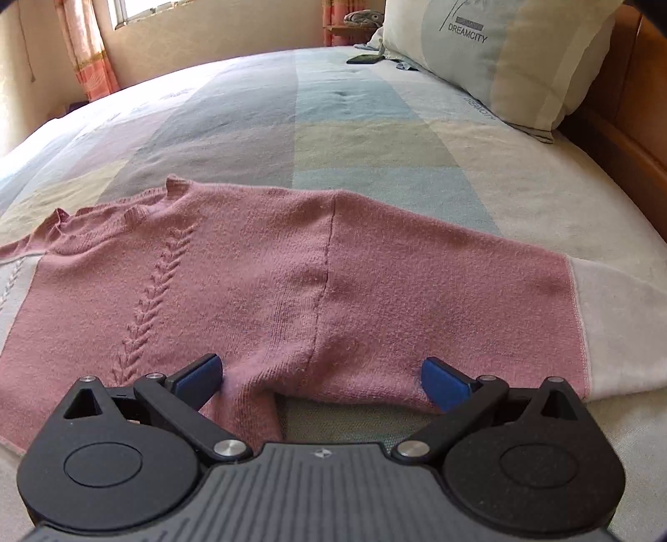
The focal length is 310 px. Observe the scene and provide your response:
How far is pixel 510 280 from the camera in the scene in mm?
182

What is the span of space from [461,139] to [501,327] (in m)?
0.28

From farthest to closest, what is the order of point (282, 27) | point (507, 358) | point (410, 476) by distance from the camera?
point (282, 27) > point (507, 358) > point (410, 476)

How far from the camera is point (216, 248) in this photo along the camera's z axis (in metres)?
0.21

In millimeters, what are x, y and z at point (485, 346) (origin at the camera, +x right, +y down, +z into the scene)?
(90, 33, 154)

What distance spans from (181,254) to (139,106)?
684mm

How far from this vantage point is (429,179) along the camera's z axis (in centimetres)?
27.2

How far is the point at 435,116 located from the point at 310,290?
363mm

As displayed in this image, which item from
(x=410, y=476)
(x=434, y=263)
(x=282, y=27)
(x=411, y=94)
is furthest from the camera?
(x=282, y=27)

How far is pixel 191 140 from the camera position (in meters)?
0.36

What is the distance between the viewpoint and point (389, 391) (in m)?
0.14

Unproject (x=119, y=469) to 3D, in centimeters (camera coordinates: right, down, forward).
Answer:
(-4.1, 3.7, 4.4)

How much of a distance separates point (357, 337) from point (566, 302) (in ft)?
0.50

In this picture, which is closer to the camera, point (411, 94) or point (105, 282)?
point (105, 282)

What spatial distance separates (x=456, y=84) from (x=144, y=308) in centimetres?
65.3

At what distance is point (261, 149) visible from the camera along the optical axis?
32.2 cm

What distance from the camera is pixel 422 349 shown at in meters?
0.16

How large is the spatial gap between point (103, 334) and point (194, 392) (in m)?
0.12

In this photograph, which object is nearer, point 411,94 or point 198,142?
point 198,142

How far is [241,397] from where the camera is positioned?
0.13m

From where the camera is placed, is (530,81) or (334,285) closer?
(334,285)

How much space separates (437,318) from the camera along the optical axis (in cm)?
16.9

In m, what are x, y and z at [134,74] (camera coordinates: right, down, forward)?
(-1.457, -1.639, 1.661)
